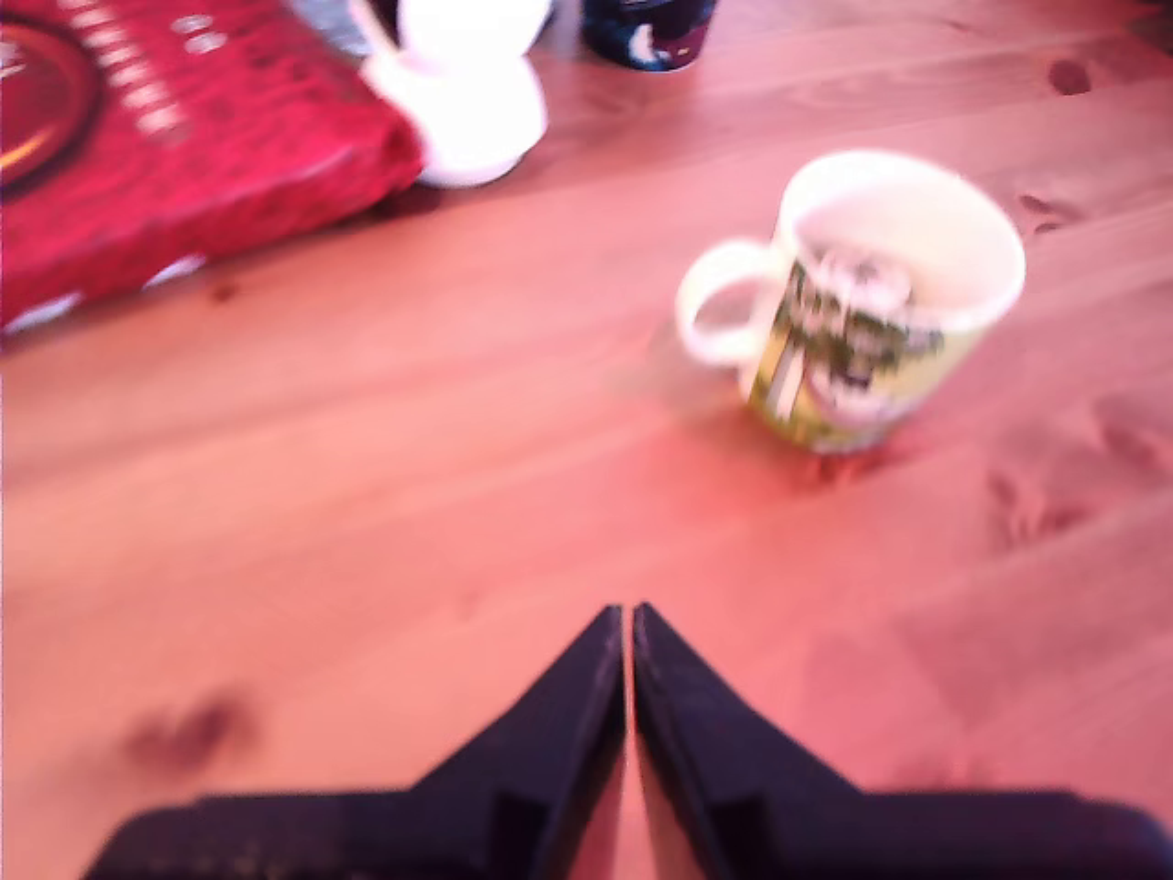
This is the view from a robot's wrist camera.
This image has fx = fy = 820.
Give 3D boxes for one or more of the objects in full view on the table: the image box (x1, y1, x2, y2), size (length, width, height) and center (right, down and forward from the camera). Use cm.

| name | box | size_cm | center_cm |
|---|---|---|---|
| white printed mug | [676, 150, 1025, 453] | [9.8, 8.0, 7.9] | [9.0, -4.9, 30.5] |

